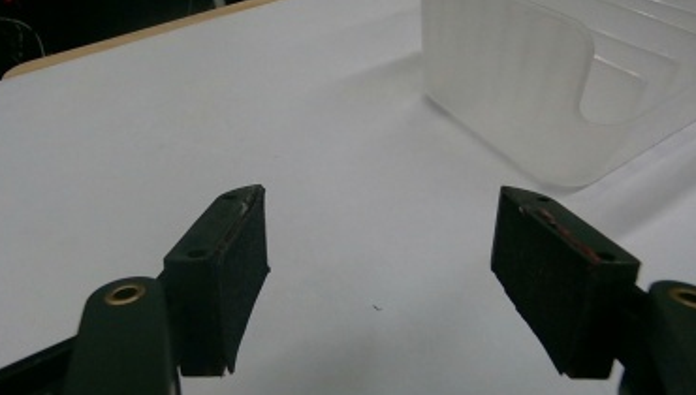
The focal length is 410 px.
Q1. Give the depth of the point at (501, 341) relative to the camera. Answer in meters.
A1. 0.172 m

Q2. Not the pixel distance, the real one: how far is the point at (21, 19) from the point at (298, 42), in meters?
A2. 1.596 m

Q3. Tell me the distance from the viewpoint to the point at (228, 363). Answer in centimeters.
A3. 7.5 cm

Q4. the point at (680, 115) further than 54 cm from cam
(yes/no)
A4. no

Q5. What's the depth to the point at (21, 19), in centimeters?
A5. 140.2 cm

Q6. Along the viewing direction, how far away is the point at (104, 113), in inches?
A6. 11.9 in

